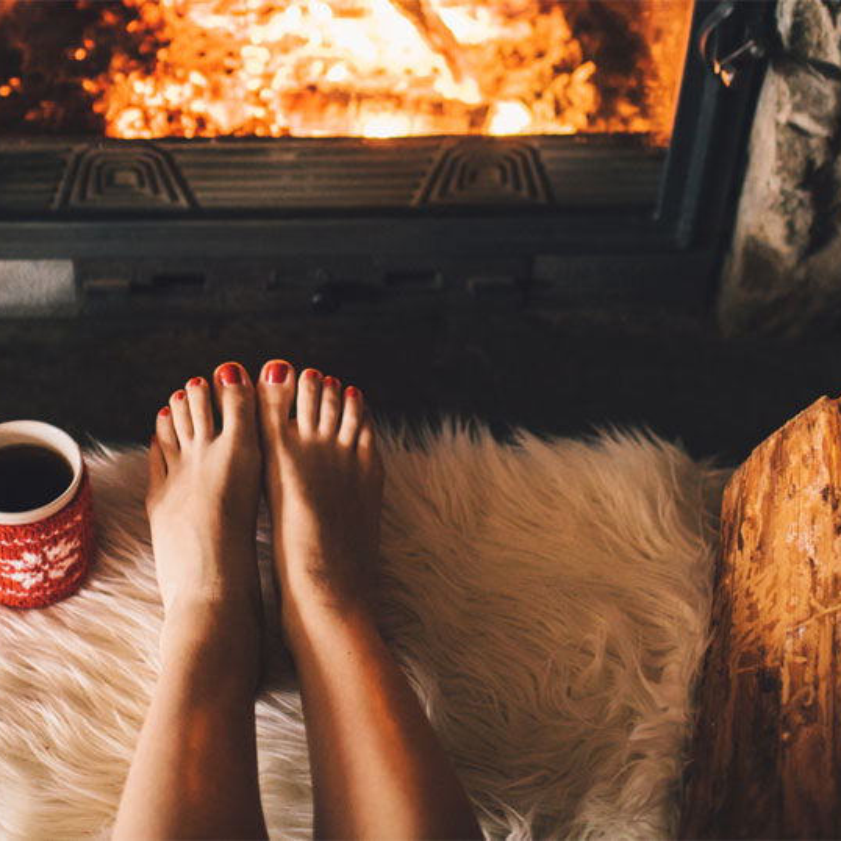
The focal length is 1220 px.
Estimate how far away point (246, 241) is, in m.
0.987
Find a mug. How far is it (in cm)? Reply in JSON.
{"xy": [17, 535], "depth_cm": 76.4}
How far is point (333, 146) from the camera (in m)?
0.964
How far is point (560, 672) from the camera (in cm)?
79.0
